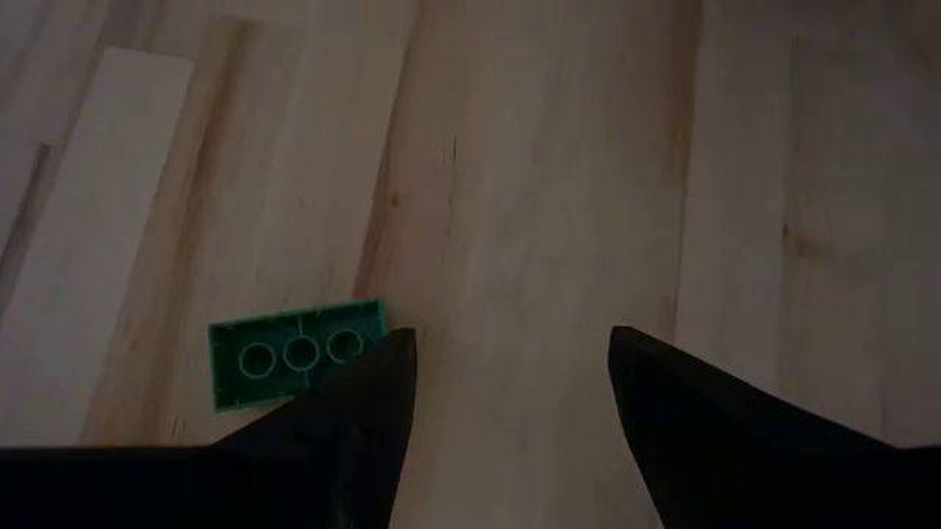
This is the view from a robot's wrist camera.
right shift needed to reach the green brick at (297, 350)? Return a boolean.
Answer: False
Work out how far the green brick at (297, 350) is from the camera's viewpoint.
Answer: 17.4 centimeters.
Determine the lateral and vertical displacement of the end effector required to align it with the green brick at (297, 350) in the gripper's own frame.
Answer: 7.5 centimeters to the left and 3.2 centimeters down.
